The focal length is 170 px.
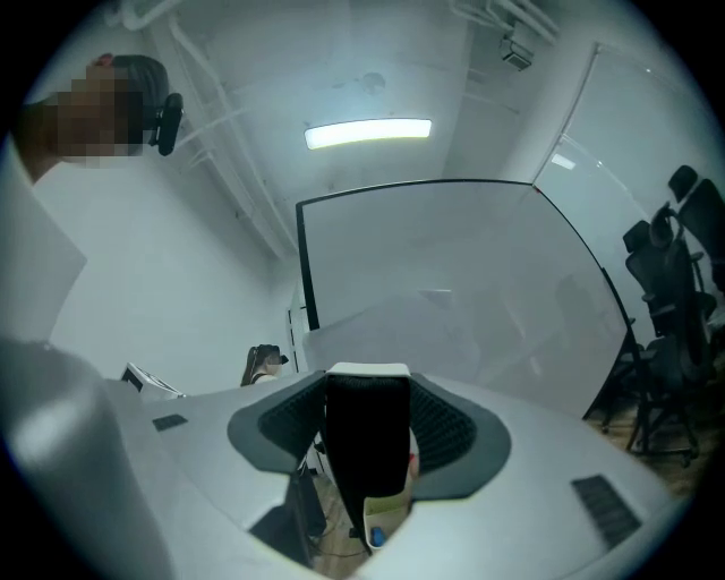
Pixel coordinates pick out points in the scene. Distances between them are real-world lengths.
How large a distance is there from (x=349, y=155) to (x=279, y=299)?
2.472 m

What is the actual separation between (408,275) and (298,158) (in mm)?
2372

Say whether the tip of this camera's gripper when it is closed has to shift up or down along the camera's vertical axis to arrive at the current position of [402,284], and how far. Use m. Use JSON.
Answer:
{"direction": "up", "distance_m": 0.062}

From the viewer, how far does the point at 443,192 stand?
0.531 m

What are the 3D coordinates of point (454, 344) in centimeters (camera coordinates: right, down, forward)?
(16.3, 10.2, 28.3)

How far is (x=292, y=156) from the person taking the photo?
1751mm

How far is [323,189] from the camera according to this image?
2321 millimetres

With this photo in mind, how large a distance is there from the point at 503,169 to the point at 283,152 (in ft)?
9.624

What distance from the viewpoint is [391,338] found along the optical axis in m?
0.298

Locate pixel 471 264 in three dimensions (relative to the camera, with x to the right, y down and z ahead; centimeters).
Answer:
(26.5, -6.1, 38.5)

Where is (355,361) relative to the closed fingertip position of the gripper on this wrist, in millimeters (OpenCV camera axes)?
(-11, 75, 179)

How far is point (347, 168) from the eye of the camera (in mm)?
2120

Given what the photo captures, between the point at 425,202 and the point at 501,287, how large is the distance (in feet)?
1.117

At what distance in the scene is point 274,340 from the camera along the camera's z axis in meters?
2.465

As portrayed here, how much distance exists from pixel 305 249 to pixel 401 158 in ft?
8.651

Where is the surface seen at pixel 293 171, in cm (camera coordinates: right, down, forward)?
(-95.7, -157.2, 193.1)

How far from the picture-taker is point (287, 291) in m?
2.797

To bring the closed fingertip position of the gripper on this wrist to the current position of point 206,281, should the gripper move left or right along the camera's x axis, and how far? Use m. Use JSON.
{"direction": "left", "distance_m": 1.634}

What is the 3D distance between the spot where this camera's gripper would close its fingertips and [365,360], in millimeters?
195

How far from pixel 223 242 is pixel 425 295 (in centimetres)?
247.6

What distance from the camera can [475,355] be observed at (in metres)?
0.275

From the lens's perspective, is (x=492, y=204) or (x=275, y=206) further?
(x=275, y=206)

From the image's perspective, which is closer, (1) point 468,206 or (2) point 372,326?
(2) point 372,326

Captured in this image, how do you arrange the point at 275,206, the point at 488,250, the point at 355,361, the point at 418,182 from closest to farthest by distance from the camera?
the point at 355,361
the point at 488,250
the point at 418,182
the point at 275,206

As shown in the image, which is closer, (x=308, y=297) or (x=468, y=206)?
(x=308, y=297)

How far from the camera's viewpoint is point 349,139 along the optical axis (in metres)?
1.227

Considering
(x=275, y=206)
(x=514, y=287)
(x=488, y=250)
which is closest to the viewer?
(x=514, y=287)
